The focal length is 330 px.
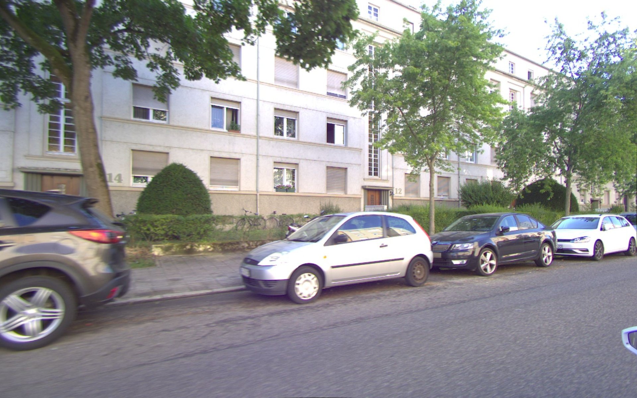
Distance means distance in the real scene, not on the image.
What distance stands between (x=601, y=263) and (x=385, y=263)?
25.9 ft

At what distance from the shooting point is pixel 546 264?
884 centimetres

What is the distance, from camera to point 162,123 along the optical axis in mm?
16311

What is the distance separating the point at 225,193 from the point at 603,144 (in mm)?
20623

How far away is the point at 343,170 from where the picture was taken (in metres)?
21.6

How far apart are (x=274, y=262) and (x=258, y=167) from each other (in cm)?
1377

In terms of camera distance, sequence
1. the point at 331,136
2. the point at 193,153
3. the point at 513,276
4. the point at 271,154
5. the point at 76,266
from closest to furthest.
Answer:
the point at 76,266, the point at 513,276, the point at 193,153, the point at 271,154, the point at 331,136

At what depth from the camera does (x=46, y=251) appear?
349cm

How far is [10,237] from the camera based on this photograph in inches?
133

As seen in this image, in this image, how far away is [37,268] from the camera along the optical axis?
11.1ft

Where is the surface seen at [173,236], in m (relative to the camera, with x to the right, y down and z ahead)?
(-4.38, 1.01, 9.67)

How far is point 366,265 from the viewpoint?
5.76 meters

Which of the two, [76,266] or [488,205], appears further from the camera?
[488,205]

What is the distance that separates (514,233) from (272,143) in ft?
44.8

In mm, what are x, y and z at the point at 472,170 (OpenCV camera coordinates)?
(13176, -2556, 28434)

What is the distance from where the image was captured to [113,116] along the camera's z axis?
48.8ft

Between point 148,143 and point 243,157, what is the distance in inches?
182

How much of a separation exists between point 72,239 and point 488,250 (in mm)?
7859

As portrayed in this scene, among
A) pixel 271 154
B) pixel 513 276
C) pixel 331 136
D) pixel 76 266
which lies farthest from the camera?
pixel 331 136

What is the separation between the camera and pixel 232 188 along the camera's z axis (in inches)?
700

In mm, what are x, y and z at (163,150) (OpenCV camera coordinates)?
(-7651, -2390, 15900)

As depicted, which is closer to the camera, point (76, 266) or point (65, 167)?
point (76, 266)

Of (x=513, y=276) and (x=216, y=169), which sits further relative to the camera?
(x=216, y=169)
